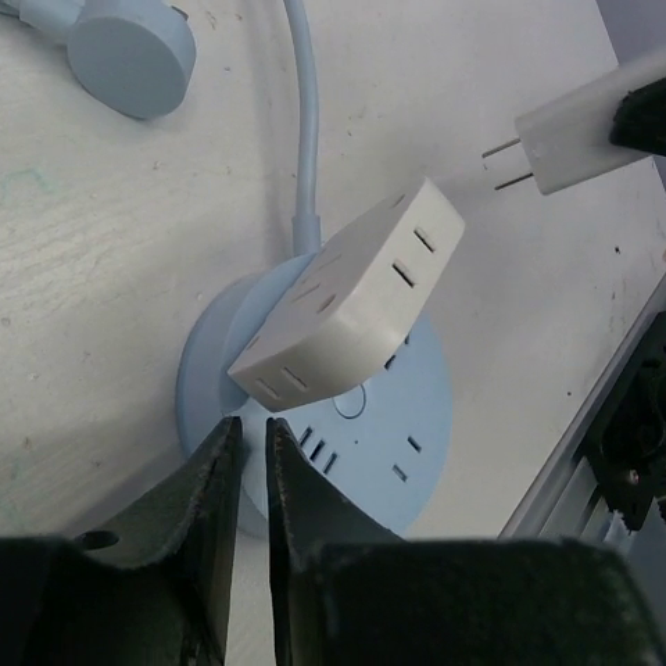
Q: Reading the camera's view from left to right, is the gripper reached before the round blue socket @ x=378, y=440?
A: Yes
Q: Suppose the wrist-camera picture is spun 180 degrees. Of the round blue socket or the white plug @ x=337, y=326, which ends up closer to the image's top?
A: The round blue socket
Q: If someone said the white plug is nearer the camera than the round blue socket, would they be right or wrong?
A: Right
